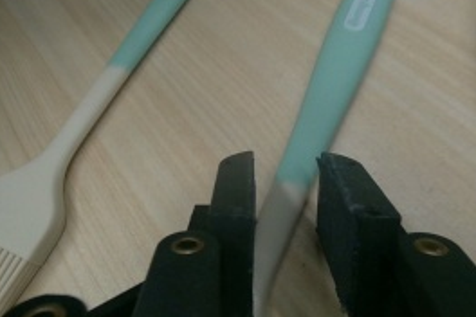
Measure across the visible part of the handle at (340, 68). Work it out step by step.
Physical span ≈ 1.6 cm
Edges: (318, 60), (361, 77)
Span in pixels = sqrt((361 - 318)^2 + (77 - 60)^2) = 46 px
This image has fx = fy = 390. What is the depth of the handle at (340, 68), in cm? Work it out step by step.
Distance from the camera = focal length * physical span / span in pixels = 390 * 1.6 / 46 = 13.6 cm
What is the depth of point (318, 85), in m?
0.127
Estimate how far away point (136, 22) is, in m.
0.148
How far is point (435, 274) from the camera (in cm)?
6.0
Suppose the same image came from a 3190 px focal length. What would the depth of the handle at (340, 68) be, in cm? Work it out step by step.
Distance from the camera = focal length * physical span / span in pixels = 3190 * 1.6 / 46 = 111.0 cm
